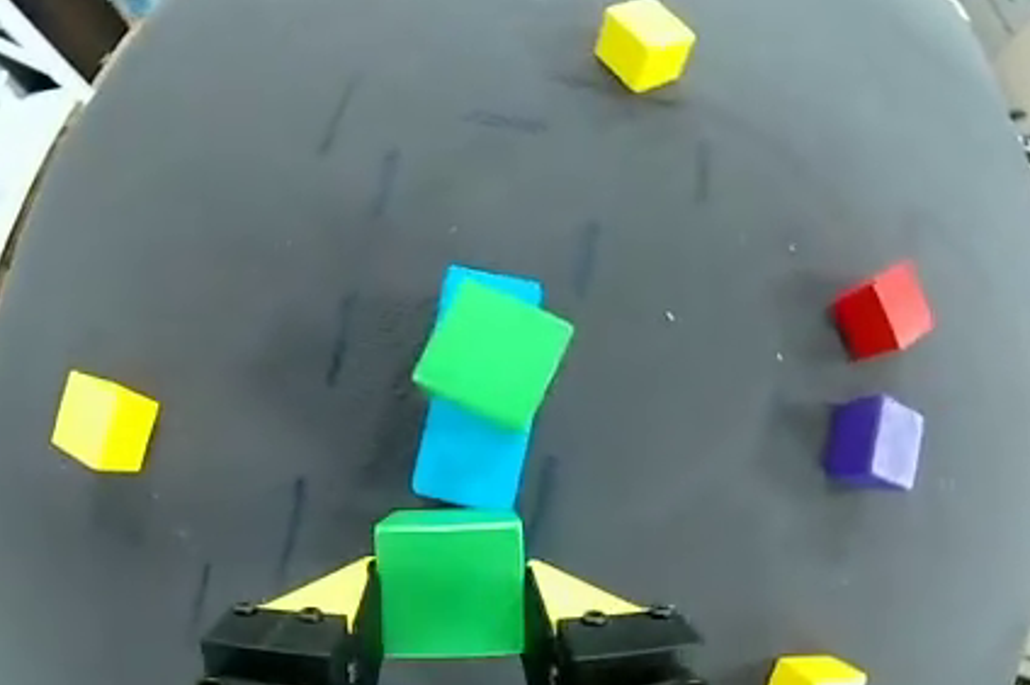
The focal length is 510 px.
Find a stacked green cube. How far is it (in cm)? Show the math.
Location: (491, 355)
Endpoints: (436, 326), (549, 382)
Span in the image = √((549 - 436)² + (382 - 326)²) = 126 px
Real span ≈ 3.0 cm
Distance = focal length · real span / span in the image = 510 · 3.0 / 126 = 12.1 cm
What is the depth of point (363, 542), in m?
0.173
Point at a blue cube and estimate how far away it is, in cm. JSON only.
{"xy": [467, 457], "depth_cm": 14.7}
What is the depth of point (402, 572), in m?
0.101
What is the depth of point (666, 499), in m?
0.168
